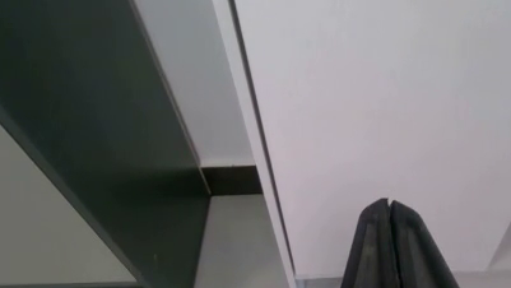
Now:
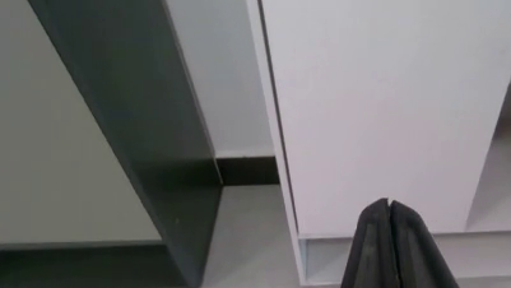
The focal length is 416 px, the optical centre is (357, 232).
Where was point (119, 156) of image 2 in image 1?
[74, 199]
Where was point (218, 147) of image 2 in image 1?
[203, 155]
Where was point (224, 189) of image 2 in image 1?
[213, 199]
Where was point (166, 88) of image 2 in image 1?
[136, 100]
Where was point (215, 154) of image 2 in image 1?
[201, 163]
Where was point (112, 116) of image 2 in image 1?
[62, 154]
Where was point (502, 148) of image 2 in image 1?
out of view
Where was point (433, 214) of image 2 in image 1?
[452, 255]
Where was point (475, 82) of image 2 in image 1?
out of view
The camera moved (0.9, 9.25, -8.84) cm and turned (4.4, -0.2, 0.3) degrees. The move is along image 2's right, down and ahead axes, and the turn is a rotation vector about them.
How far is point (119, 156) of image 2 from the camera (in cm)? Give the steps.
In image 1: (74, 199)
Lens distortion: small
Without the rotation = (74, 199) rotated by (-4.4, 0.2, -0.3) degrees = (77, 233)
Disparity in y = 233 - 156 = 77 px
Pixels from centre = 233 - 232 = 1 px
Depth = (focal length · move down - pixels from centre · move ahead) / disparity = (416 · 9.25 - 1 · (-8.84)) / 77 = (3848 - (-8.84)) / 77 = 3856.84 / 77 = 50.1 cm
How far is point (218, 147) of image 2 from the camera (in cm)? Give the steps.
In image 1: (203, 155)
Lens distortion: small
Without the rotation = (203, 155) rotated by (-4.4, 0.2, -0.3) degrees = (206, 189)
Disparity in y = 189 - 147 = 42 px
Pixels from centre = 189 - 232 = -43 px
Depth = (focal length · move down - pixels from centre · move ahead) / disparity = (416 · 9.25 - (-43) · (-8.84)) / 42 = (3848 - 380.12) / 42 = 3467.88 / 42 = 82.6 cm
